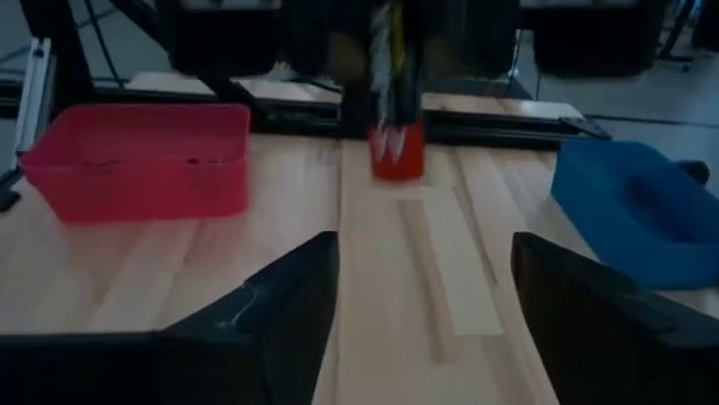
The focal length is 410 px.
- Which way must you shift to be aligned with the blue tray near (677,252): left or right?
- Right, no doubt.
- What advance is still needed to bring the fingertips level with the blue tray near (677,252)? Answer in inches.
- 8.4 in or so.
